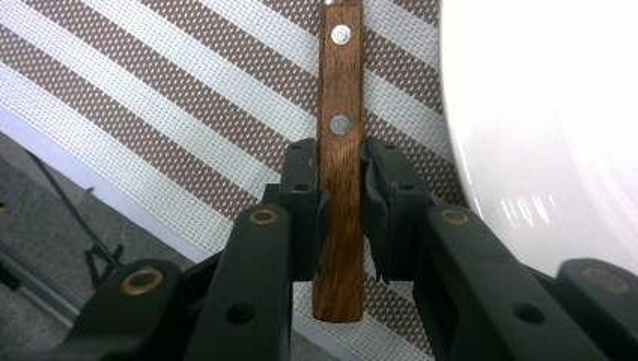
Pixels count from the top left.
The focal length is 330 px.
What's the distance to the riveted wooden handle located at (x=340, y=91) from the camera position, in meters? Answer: approximately 0.095 meters
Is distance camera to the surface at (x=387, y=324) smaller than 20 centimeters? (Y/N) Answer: Y
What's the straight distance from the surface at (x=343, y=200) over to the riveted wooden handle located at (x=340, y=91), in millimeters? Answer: approximately 32 millimeters
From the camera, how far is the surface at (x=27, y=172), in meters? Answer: approximately 0.968 meters
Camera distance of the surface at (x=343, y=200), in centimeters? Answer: approximately 9.5 centimeters
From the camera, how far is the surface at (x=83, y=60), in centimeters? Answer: approximately 11.7 centimeters
